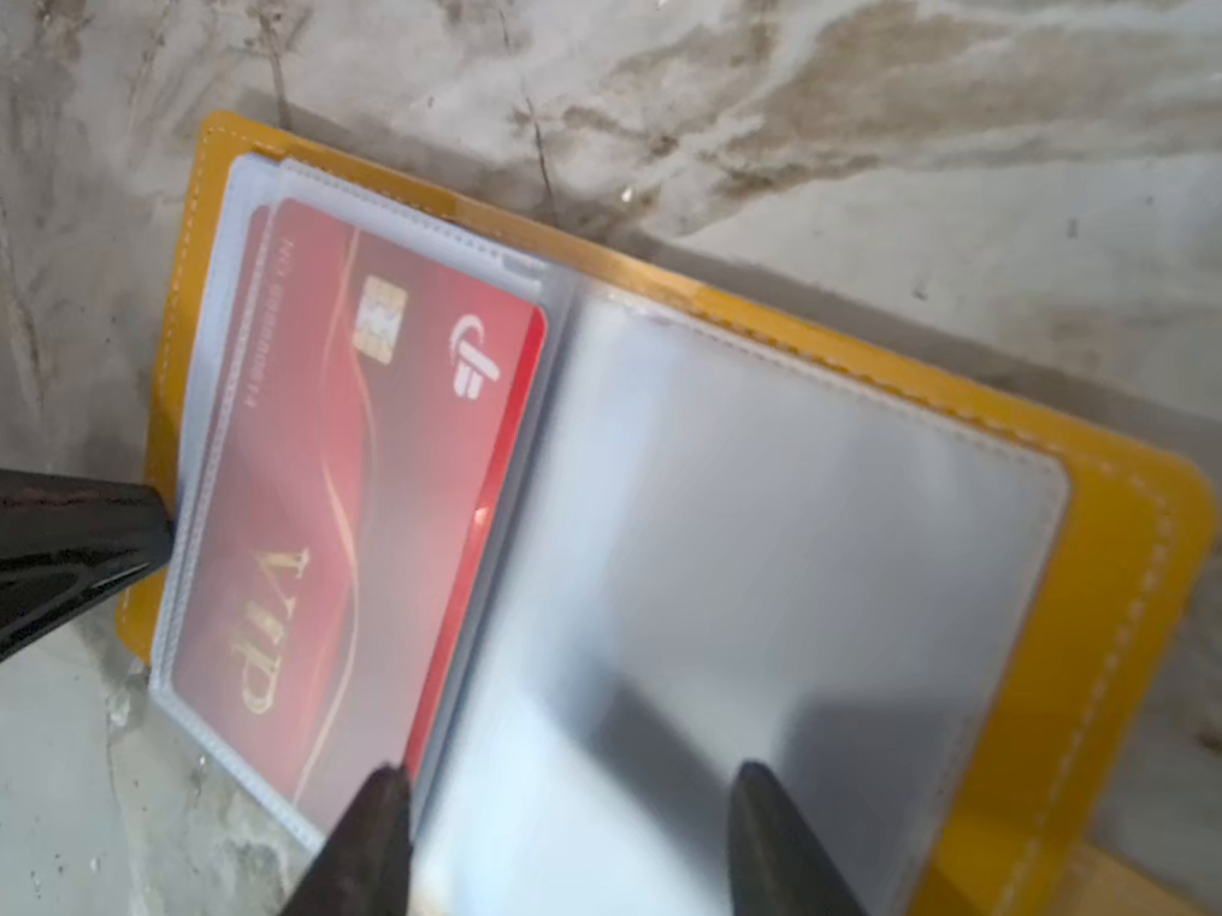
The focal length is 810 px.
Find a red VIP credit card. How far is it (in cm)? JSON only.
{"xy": [375, 394], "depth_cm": 12.0}
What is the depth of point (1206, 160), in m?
0.084
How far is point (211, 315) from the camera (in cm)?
14.2
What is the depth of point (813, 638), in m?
0.096
